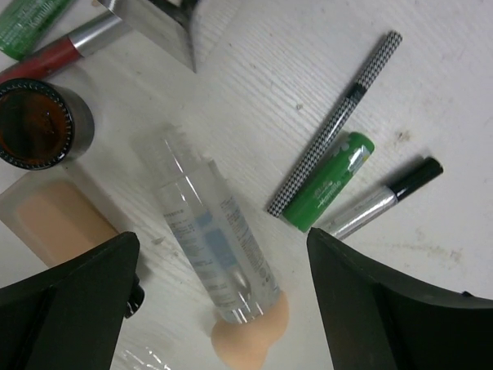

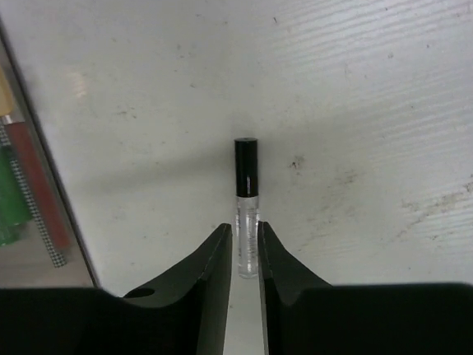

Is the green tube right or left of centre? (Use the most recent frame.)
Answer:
Left.
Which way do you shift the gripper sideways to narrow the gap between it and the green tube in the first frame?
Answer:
Right.
